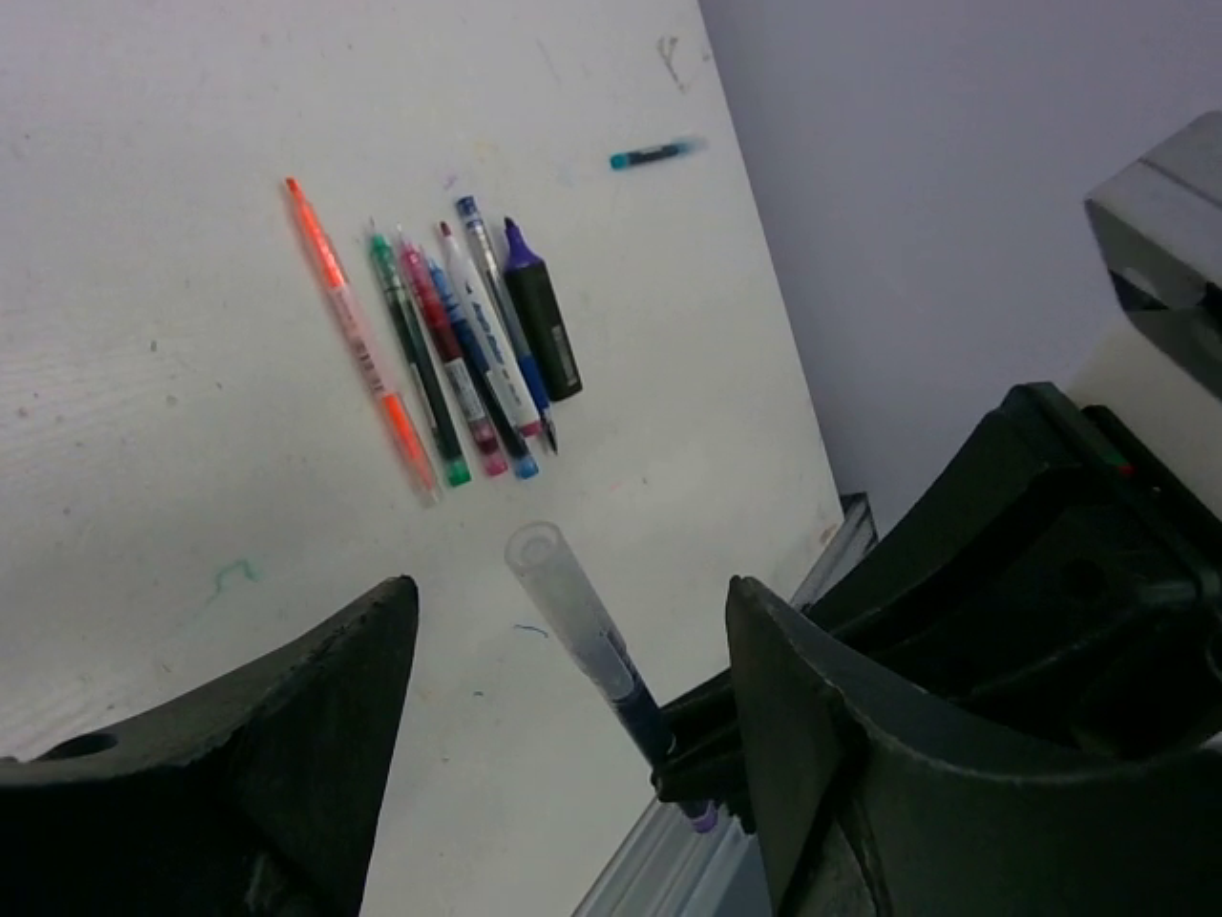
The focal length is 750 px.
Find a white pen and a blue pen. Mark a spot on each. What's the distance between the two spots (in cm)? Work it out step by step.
White pen: at (506, 381), depth ~ 37.2 cm
Blue pen: at (478, 234), depth ~ 37.6 cm
Offset across the image ~ 7.6 cm
Depth offset = 37.6 - 37.2 = 0.4 cm
Distance = sqrt(offset across the image**2 + depth offset**2) = sqrt(7.6**2 + 0.4**2) = 7.6 cm
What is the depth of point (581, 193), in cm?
46.1
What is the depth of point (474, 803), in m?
0.327
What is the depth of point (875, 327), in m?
0.713
